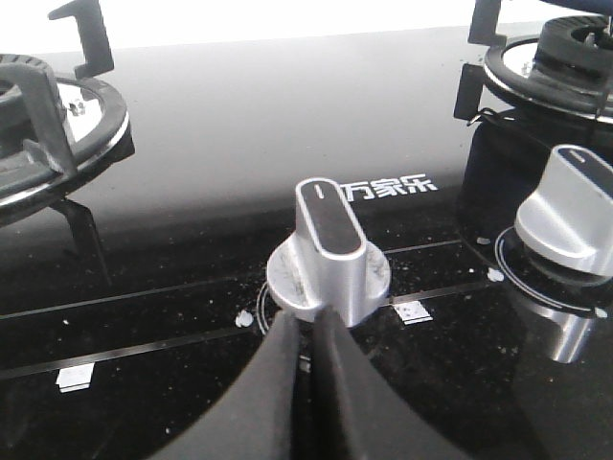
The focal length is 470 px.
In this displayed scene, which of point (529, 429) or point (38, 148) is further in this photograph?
point (38, 148)

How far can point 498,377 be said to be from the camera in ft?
0.476

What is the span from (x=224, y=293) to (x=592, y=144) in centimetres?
23.4

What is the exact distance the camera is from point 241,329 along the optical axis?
160 millimetres

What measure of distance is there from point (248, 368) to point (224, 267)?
0.109 metres

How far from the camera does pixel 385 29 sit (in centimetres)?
57.5

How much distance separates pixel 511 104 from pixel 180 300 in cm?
26.5

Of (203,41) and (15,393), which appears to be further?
(203,41)

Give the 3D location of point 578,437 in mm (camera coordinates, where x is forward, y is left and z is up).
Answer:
(129, -74, -62)

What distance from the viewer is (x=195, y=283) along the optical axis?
0.595ft

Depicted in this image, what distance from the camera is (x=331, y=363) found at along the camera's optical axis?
0.272ft

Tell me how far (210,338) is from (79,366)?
4.0 centimetres

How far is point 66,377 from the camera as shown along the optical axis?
14.5cm

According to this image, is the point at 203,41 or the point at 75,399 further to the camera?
the point at 203,41

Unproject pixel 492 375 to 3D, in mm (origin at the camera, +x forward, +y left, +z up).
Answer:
(145, -57, -50)

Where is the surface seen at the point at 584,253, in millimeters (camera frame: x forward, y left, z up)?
(164, -96, -15)

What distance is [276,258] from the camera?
16.2cm

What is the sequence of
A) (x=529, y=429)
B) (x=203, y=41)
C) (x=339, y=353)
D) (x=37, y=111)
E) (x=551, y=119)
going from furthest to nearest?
(x=203, y=41), (x=551, y=119), (x=37, y=111), (x=529, y=429), (x=339, y=353)

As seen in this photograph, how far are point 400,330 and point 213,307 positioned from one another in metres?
0.066

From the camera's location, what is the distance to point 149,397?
0.454 feet

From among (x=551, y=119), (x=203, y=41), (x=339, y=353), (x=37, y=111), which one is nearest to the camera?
(x=339, y=353)

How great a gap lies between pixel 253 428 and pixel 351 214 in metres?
0.091

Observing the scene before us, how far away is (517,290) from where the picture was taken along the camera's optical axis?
0.176 meters
